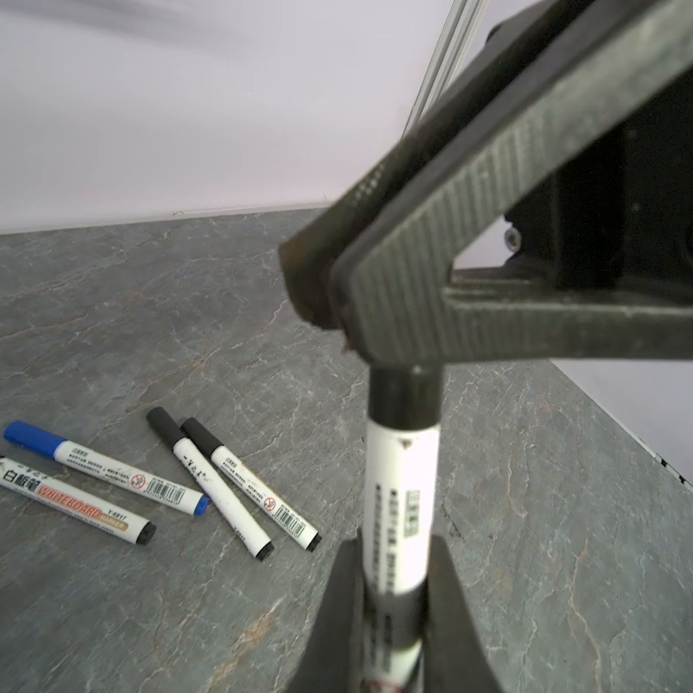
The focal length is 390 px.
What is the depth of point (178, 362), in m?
0.354
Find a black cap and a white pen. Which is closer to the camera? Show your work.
Black cap: pixel (203, 439), depth: about 30.6 cm
White pen: pixel (249, 532), depth: about 27.4 cm
Depths: 27.4 < 30.6
Closer to the camera: white pen
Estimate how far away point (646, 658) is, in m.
0.342
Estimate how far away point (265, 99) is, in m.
0.504
